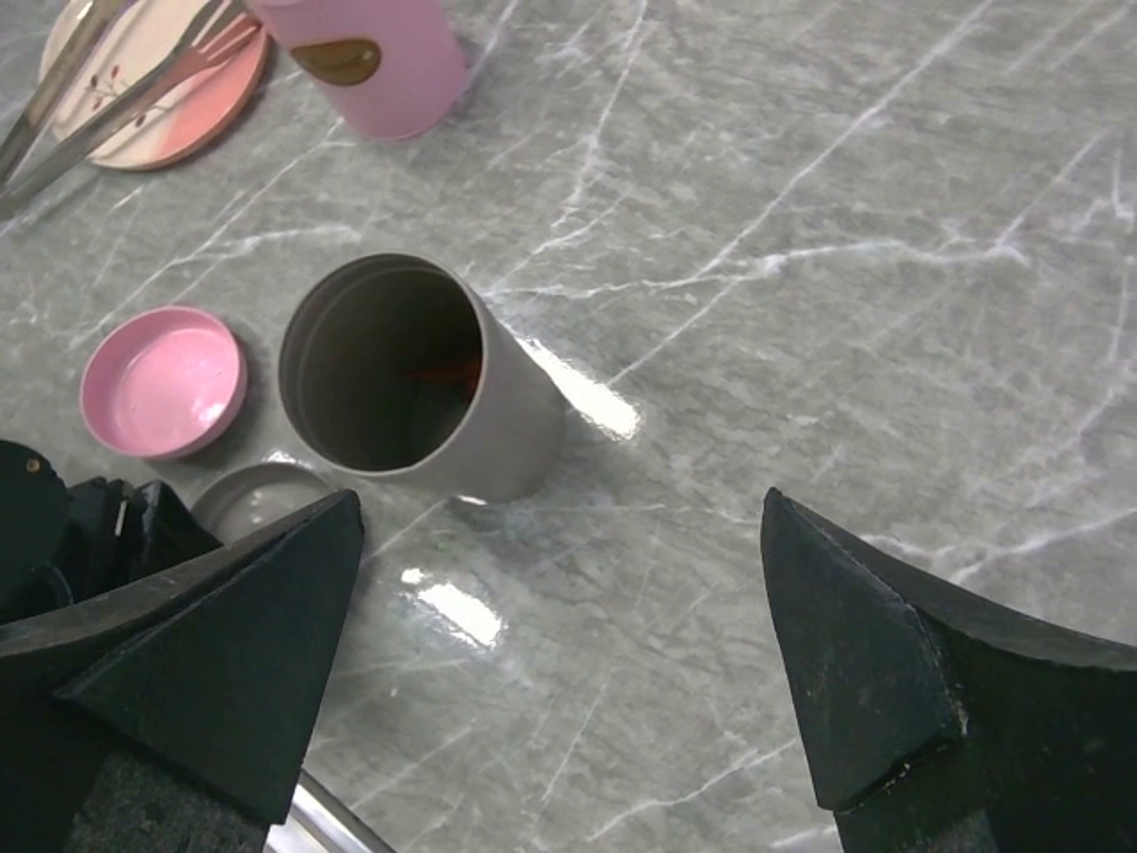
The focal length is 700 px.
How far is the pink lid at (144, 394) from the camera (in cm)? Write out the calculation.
Real span ≈ 11.6 cm
Edge pixels: (85, 424), (241, 346)
Span in pixels = √((241 - 85)² + (424 - 346)²) = 174 px
Distance = focal length · real span / span in pixels = 700 · 11.6 / 174 = 46.7 cm
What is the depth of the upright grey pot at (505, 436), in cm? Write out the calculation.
Real span ≈ 10.5 cm
Edge pixels: (406, 485), (445, 270)
Span in pixels = √((445 - 406)² + (485 - 270)²) = 219 px
Distance = focal length · real span / span in pixels = 700 · 10.5 / 219 = 33.6 cm
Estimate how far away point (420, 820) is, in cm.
42.1
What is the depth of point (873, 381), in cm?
42.1
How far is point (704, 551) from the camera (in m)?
0.420
